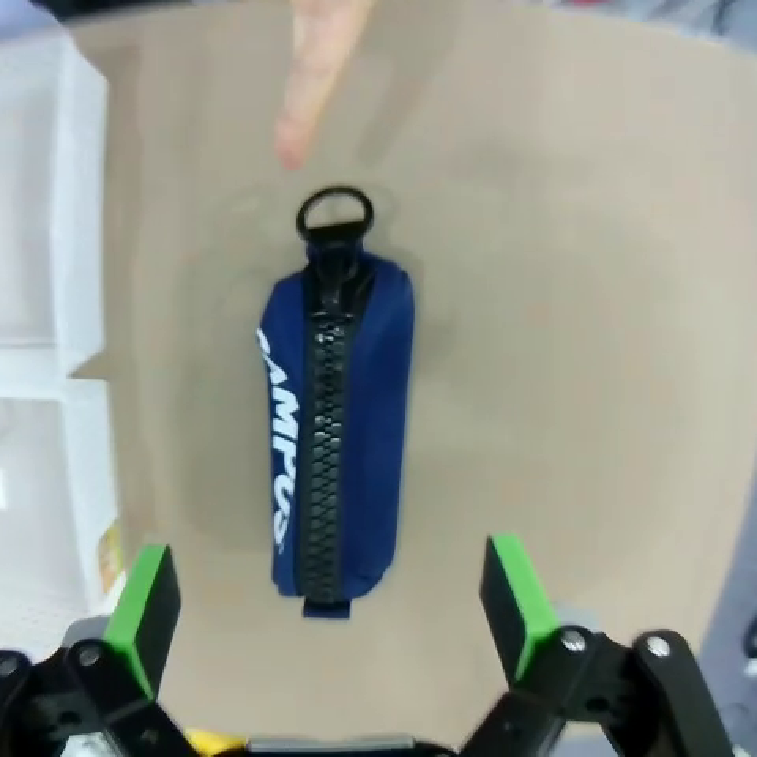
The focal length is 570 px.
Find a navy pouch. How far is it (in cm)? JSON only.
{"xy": [338, 319], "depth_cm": 26.8}
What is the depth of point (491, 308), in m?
0.349
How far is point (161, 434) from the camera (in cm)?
38.5
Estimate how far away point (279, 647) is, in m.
0.419
